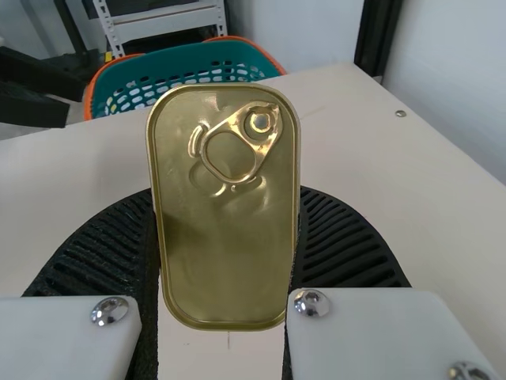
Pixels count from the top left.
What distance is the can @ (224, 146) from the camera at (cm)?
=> 10.2 centimetres
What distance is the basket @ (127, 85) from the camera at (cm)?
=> 68.1 centimetres
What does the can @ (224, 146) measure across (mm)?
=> 48 millimetres
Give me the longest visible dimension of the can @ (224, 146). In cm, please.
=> 8.7 centimetres
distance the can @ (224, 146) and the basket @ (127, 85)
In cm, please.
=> 67.5 centimetres
